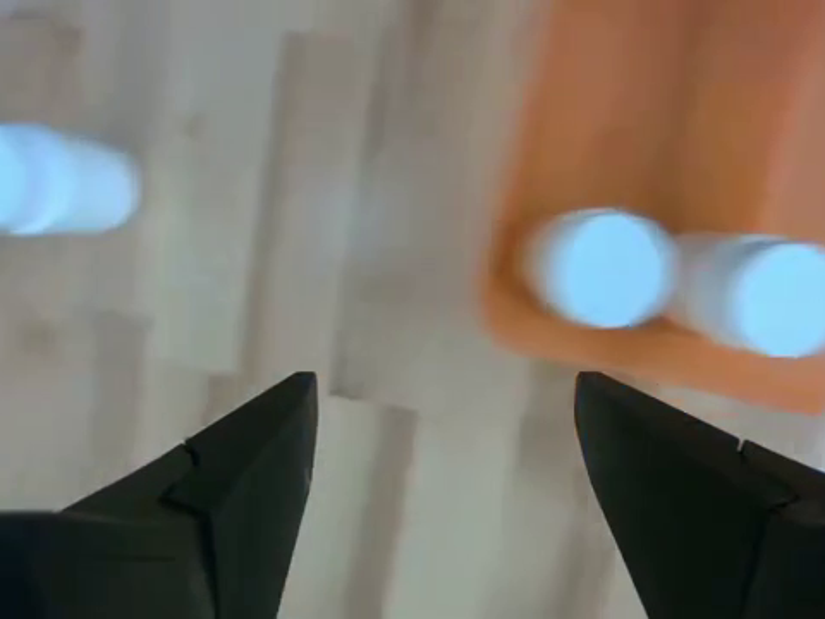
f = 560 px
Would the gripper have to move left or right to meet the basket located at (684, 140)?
Right.

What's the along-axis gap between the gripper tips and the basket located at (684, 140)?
0.151 meters.

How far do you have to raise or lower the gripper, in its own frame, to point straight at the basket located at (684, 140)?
0.040 meters up.

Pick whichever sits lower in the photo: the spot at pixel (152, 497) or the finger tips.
The spot at pixel (152, 497).

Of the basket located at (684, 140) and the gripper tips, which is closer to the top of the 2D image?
The basket located at (684, 140).

